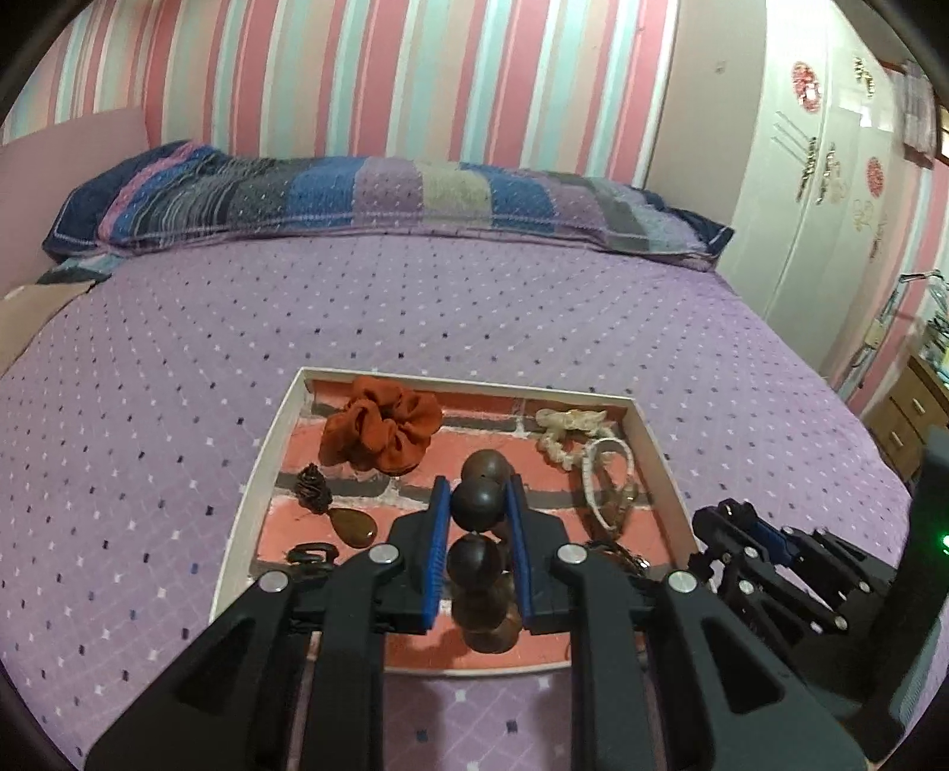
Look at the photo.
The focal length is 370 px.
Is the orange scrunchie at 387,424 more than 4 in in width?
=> No
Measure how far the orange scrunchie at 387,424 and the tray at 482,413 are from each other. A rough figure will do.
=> 4 in
